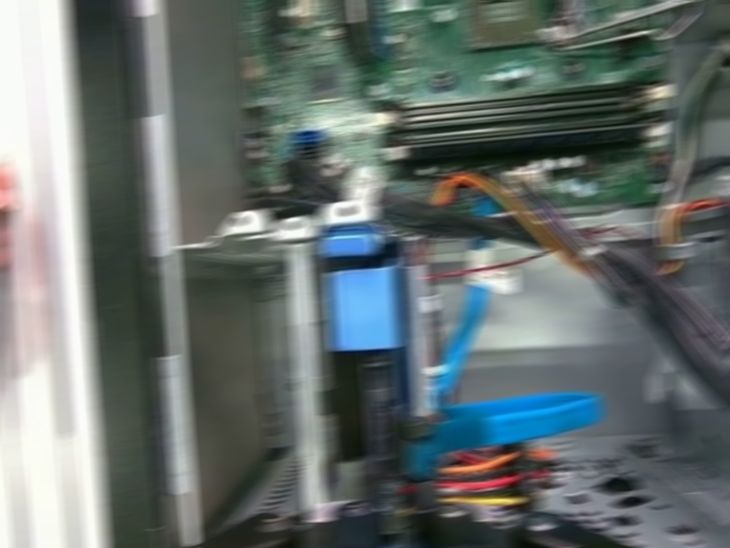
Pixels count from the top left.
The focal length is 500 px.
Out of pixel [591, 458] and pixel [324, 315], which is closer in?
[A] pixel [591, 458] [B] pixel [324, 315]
[B] pixel [324, 315]
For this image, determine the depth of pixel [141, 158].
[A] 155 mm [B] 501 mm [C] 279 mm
[A] 155 mm
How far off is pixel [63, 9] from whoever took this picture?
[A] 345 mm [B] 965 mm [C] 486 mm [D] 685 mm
[A] 345 mm
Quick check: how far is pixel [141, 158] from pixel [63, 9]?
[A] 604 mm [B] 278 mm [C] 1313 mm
[B] 278 mm
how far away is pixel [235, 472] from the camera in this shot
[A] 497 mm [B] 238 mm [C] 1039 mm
[B] 238 mm
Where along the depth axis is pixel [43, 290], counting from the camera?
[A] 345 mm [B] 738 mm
[A] 345 mm
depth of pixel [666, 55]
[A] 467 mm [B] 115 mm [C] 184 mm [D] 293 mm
[D] 293 mm
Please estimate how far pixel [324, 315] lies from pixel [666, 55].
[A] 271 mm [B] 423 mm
[A] 271 mm
